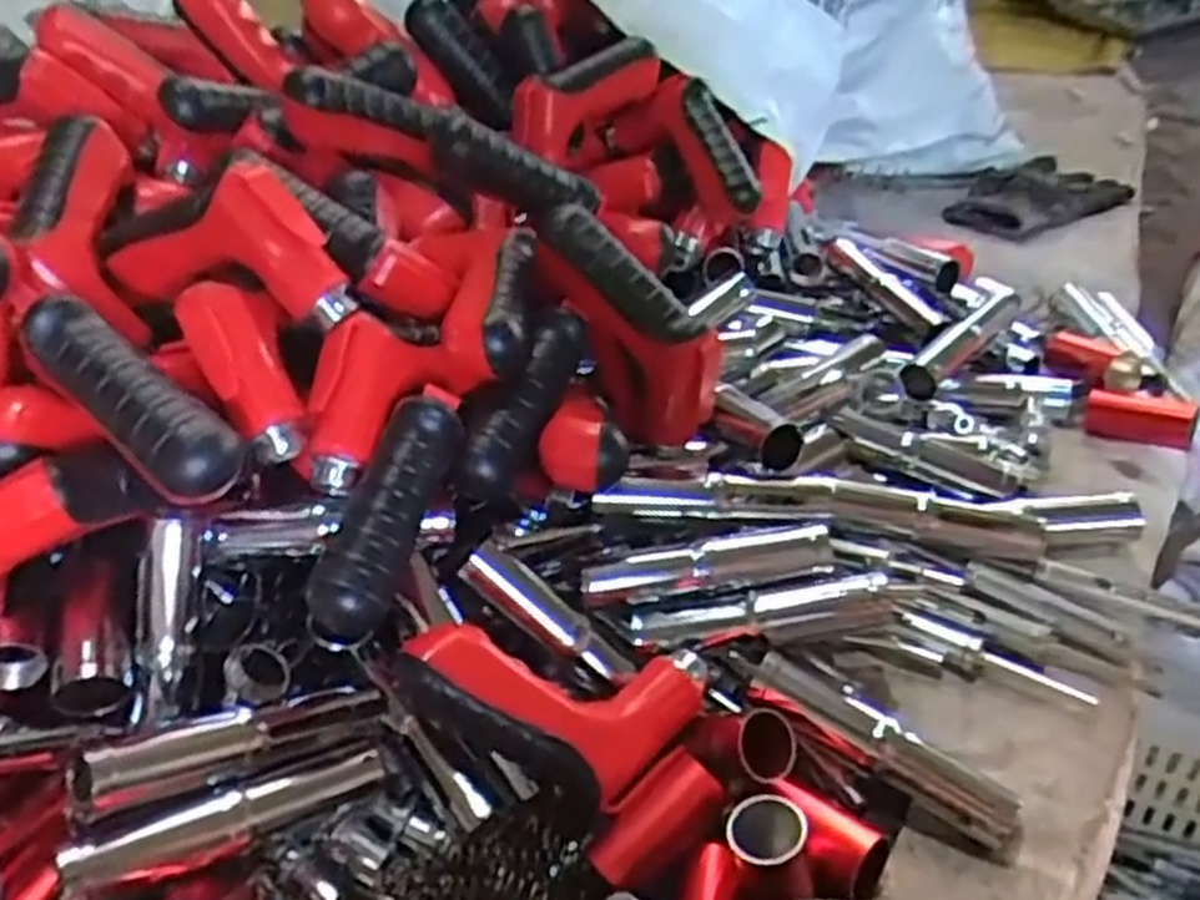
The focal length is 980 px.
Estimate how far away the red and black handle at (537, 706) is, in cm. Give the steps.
Edge pixels: (405, 643), (659, 755)
Actual size ~ 12.0 cm
Size in the image = sqrt((659 - 405)**2 + (755 - 643)**2) = 278 px
Depth = focal length * actual size / size in the image = 980 * 12.0 / 278 = 42.3 cm
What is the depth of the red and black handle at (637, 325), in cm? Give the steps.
Edge pixels: (564, 204), (686, 442)
Actual size ~ 13.9 cm
Size in the image = sqrt((686 - 564)**2 + (442 - 204)**2) = 267 px
Depth = focal length * actual size / size in the image = 980 * 13.9 / 267 = 51.0 cm
